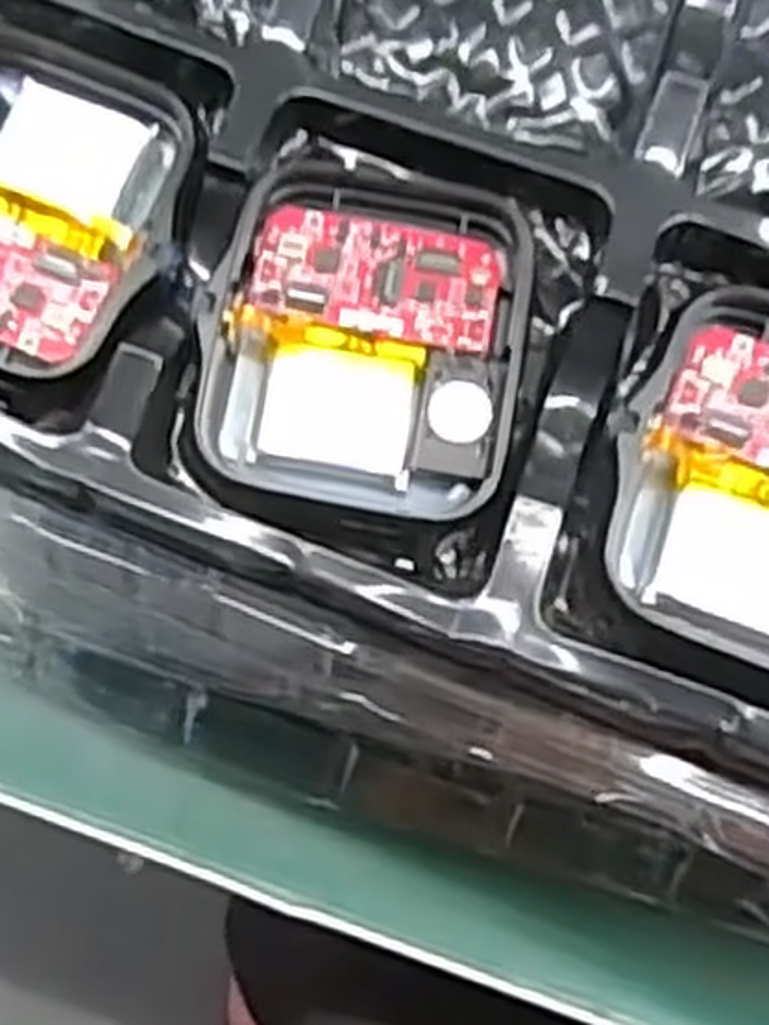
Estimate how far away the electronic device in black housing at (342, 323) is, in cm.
16.0
